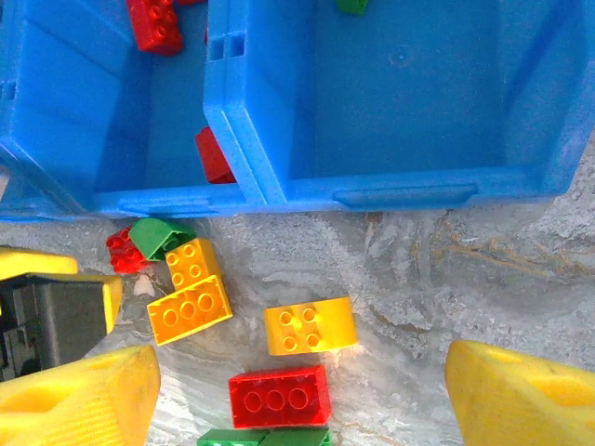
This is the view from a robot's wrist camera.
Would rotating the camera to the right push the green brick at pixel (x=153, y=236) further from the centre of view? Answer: Yes.
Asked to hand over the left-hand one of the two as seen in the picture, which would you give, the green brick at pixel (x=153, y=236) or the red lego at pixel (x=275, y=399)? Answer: The green brick.
